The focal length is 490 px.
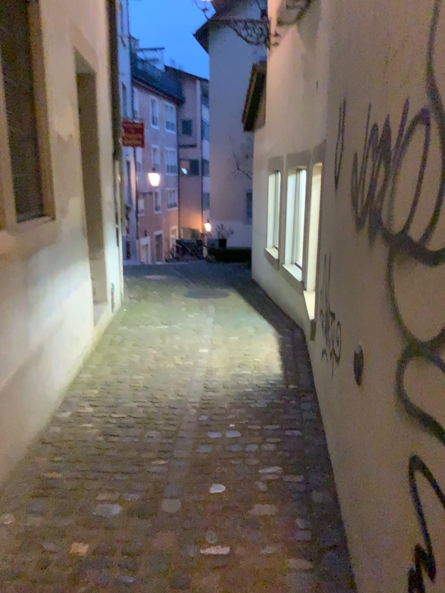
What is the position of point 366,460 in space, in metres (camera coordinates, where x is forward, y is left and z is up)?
(1.48, -0.43, -0.51)

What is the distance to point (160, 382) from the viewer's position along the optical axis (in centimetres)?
352

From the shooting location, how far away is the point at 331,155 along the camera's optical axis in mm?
2799

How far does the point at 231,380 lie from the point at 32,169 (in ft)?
6.31

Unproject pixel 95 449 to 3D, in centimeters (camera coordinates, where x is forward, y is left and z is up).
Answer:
(251, 65, -81)

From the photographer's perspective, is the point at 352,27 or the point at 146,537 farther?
the point at 352,27

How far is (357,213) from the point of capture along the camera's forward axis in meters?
1.82

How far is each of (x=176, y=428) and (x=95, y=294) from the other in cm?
215

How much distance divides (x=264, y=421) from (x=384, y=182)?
183cm

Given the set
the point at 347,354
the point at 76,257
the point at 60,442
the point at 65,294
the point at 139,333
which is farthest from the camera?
the point at 139,333

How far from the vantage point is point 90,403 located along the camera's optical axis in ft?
10.2

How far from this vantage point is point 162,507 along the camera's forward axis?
6.63 feet

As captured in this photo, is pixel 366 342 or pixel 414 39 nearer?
pixel 414 39

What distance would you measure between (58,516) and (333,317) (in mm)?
1501

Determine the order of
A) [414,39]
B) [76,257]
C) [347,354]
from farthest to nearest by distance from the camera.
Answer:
1. [76,257]
2. [347,354]
3. [414,39]

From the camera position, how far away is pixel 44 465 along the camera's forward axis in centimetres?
233

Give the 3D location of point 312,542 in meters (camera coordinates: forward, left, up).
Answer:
(1.79, -0.33, -0.92)

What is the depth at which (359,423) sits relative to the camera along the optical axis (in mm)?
1613

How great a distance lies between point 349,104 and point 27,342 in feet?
6.22

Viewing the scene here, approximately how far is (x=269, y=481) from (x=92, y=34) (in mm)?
4264

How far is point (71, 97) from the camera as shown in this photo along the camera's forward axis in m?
3.78

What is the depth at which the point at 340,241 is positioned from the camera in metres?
2.26

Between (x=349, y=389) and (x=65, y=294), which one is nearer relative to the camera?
(x=349, y=389)
